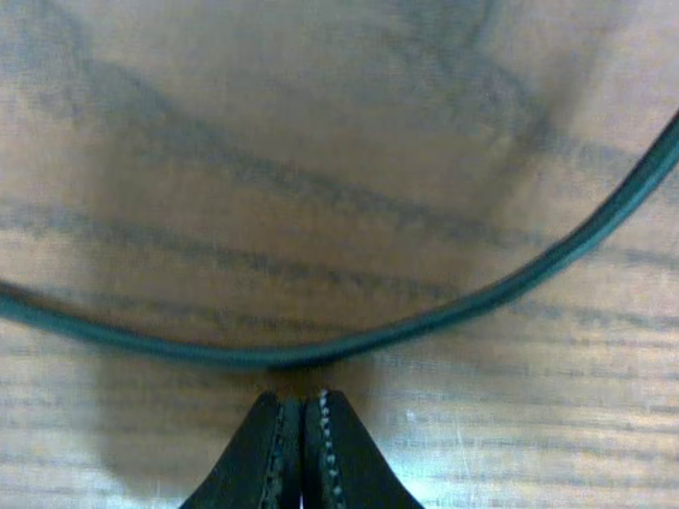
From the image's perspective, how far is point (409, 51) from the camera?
95 mm

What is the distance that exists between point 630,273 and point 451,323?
0.040m

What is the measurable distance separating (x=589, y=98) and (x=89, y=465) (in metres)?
0.133

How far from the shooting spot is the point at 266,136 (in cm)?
9.4

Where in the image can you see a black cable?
(440, 318)

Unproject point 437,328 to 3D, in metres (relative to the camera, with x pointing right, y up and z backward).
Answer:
(0.021, -0.016, -0.100)

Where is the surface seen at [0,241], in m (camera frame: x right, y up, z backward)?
(-0.071, 0.003, -0.090)

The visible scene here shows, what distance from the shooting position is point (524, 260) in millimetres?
101

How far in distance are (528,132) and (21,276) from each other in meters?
0.111

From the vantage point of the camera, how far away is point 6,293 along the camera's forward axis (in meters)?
0.091

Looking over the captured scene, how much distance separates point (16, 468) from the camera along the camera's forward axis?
9.4cm

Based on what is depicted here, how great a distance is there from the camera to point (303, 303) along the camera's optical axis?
0.097 m

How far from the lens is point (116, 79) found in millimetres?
90

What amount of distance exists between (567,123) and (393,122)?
0.120 feet

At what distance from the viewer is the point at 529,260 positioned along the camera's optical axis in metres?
0.101
